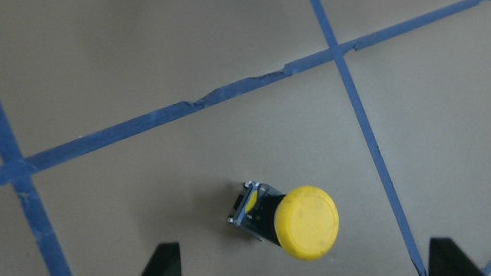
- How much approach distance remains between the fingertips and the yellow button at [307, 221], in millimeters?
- Approximately 42 mm.
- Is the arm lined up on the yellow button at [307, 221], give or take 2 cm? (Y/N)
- Y
